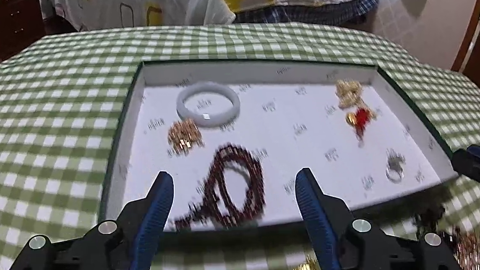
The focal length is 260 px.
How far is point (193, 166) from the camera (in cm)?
22.2
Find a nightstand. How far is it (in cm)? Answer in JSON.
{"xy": [22, 17], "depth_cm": 136.8}
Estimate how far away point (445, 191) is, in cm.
20.5
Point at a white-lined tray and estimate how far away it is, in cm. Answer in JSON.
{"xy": [290, 121], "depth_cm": 28.0}
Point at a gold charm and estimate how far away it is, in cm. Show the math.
Pixel: (183, 132)
Edge pixels: (170, 143), (198, 129)
Size in the image = √((198 - 170)² + (143 - 129)²) = 31 px
Physical size ≈ 3.1 cm
Depth = focal length × physical size / size in the image = 260 × 3.1 / 31 = 26.0 cm
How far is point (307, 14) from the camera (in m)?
0.89
